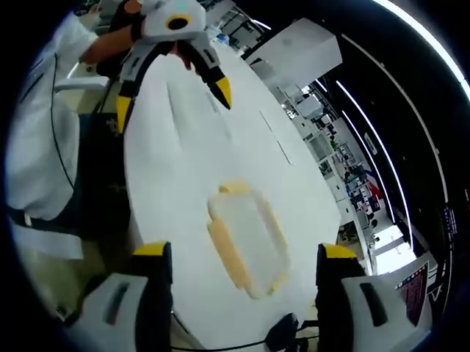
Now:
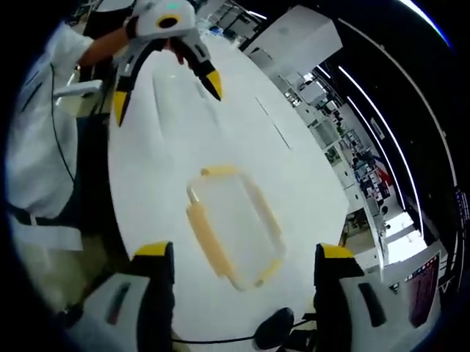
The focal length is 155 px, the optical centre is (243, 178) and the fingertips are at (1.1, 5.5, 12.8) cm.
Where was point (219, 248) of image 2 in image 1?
[238, 263]
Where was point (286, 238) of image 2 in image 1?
[291, 251]
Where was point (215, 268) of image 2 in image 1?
[235, 280]
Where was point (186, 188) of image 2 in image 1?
[207, 205]
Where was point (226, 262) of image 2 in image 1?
[243, 274]
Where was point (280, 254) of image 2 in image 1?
[286, 267]
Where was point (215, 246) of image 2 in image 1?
[235, 260]
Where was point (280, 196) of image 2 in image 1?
[284, 211]
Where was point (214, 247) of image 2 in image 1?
[234, 261]
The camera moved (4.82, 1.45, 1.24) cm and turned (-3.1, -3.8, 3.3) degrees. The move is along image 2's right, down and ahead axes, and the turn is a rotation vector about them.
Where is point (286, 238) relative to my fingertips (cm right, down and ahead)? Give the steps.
Same point in image 1: (291, 251)
Lens distortion: too large to triangulate
Depth: about 31.7 cm
Right of the camera: about 9.5 cm
Down from the camera: about 13.4 cm
From the fingertips = (right, down, depth) - fingertips = (9.5, 13.4, 31.7) - (1.1, 5.5, 12.8) = (8.4, 7.9, 18.9) cm
Between the fingers? no
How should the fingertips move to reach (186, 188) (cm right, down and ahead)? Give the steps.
Same point in image 1: (207, 205)
Lens distortion: small
Without the rotation = (207, 205) rotated by (3.1, 3.8, -3.3) degrees = (219, 198)
Parallax in x = 219 - 186 = 33 px
Pixels from centre = 219 - 243 = -24 px
Depth = (focal length * move right - pixels from centre * move ahead) / parallax = (155 * 4.82 - (-24) * 1.24) / 33 = (747.1 - (-29.76)) / 33 = 776.86 / 33 = 23.5 cm
Right of the camera: about -9.0 cm
Down from the camera: about 1.6 cm
From the fingertips = (right, down, depth) - fingertips = (-9.0, 1.6, 23.5) - (1.1, 5.5, 12.8) = (-10.1, -3.9, 10.7) cm
Between the fingers? no
